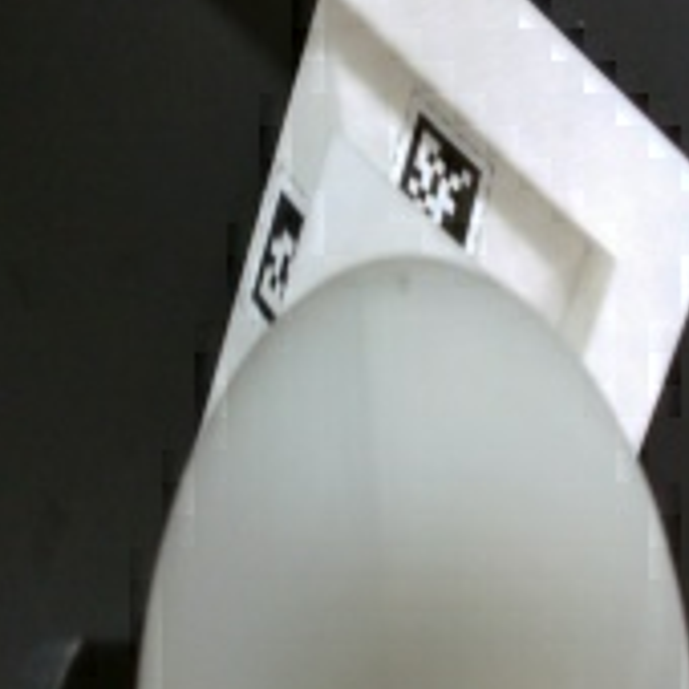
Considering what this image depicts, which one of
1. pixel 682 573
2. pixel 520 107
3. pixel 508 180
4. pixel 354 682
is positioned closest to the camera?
pixel 354 682

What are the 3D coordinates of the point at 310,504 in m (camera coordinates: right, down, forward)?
(-0.004, 0.009, 0.066)

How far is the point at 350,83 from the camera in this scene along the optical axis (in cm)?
17.4

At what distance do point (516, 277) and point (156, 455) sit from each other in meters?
0.114

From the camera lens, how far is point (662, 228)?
160 millimetres

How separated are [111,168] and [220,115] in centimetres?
3.4

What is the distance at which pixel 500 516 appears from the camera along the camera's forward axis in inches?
2.59

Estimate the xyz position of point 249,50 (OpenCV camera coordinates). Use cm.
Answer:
(-2.8, -4.8, 18.7)

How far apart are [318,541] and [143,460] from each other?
0.150 m

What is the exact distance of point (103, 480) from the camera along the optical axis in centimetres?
20.5

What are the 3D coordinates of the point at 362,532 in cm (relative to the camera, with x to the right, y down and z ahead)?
(0.2, 1.1, 6.6)

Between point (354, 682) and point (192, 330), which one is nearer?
point (354, 682)

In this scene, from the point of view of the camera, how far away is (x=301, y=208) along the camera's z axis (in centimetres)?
17.6

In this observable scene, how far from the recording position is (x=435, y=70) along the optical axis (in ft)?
0.508

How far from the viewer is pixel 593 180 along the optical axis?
158 millimetres

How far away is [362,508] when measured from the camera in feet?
0.217

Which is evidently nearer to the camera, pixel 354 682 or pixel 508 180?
pixel 354 682

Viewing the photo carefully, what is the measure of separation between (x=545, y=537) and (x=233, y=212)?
0.466 feet

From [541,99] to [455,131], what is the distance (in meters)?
0.027

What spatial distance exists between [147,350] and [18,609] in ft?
0.219

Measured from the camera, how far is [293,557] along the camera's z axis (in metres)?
0.066

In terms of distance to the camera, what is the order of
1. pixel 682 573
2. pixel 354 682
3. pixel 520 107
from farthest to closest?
1. pixel 682 573
2. pixel 520 107
3. pixel 354 682

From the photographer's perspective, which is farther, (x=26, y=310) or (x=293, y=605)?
(x=26, y=310)
